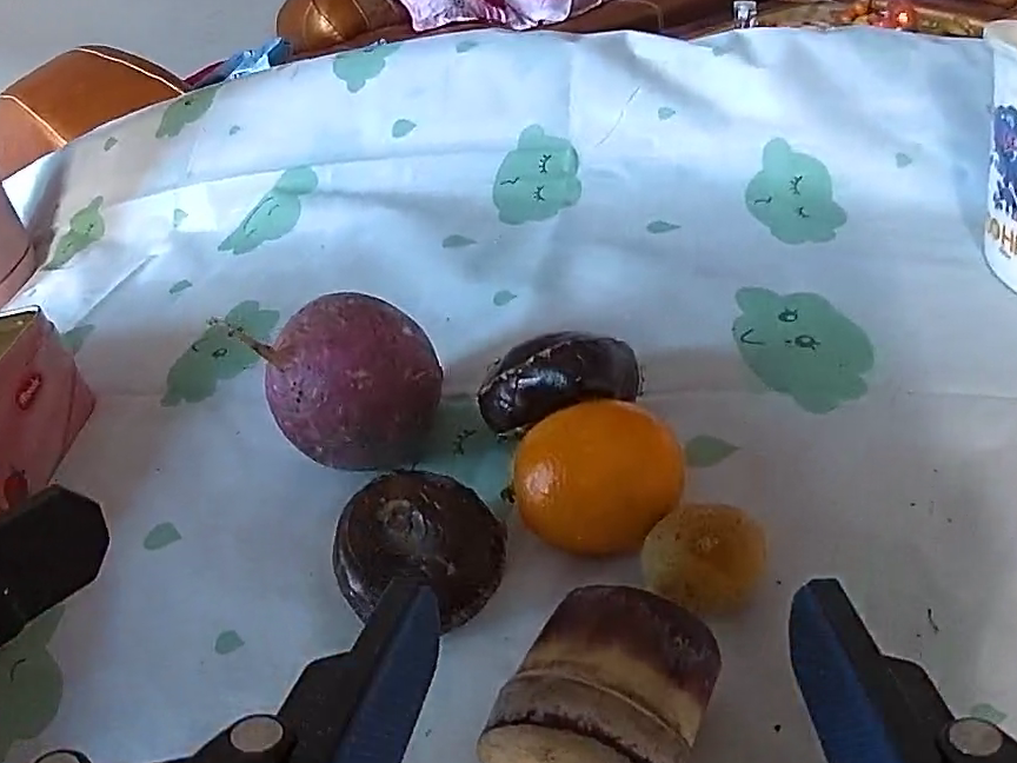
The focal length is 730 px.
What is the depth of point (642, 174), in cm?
32.9
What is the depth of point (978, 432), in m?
0.194
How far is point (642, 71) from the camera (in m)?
0.337
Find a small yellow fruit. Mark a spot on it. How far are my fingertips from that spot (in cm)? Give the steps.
Where the fingertips would meet: at (616, 604), depth ≈ 12.9 cm
Small yellow fruit: at (705, 557), depth ≈ 14.8 cm
Ahead = object depth - fingertip depth = 14.8 - 12.9 = 1.9 cm
Right of the fingertips ≈ 1.9 cm
Down from the fingertips ≈ -0.5 cm
Total distance = √(ahead² + right² + down²) = √(1.9² + 1.9² + (-0.5)²) = 2.7 cm
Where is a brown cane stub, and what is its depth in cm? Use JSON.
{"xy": [602, 708], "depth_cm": 11.1}
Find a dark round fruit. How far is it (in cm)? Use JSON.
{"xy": [419, 549], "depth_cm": 15.3}
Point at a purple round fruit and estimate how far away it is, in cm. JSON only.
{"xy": [351, 380], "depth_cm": 17.5}
